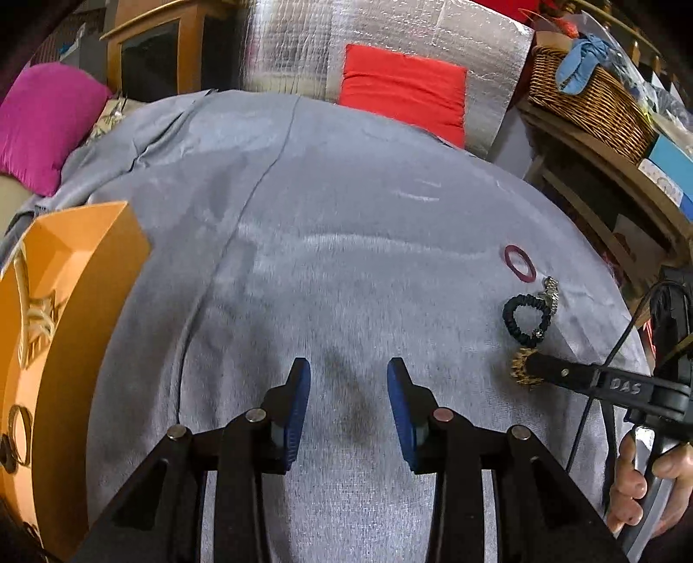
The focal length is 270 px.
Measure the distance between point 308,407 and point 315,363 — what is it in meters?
0.032

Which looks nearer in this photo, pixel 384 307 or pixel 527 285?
pixel 384 307

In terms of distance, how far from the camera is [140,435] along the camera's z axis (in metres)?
0.113

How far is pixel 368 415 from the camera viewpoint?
0.510 feet

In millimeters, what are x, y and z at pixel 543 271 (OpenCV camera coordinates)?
(270, -35, 290)

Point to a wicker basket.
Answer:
[589, 95]

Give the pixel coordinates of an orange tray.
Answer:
(87,277)

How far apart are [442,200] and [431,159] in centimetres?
19.2

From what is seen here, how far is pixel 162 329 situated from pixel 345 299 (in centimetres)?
14.7

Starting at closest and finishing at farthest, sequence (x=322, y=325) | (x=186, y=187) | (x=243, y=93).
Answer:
1. (x=322, y=325)
2. (x=186, y=187)
3. (x=243, y=93)

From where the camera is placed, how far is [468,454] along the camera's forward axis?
0.058 meters

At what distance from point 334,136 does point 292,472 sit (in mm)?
550

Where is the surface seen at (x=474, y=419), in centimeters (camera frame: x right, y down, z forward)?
(9.2, 8.7, 15.9)

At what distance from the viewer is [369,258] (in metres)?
0.247

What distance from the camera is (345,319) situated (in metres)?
0.201

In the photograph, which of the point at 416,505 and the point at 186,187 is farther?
the point at 186,187

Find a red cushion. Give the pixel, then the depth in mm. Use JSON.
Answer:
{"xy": [403, 87], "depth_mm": 598}

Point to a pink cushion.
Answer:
(43,121)

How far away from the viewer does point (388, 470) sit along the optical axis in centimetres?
13.4

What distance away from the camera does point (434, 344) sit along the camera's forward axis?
0.639 ft

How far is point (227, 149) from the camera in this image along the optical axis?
400mm
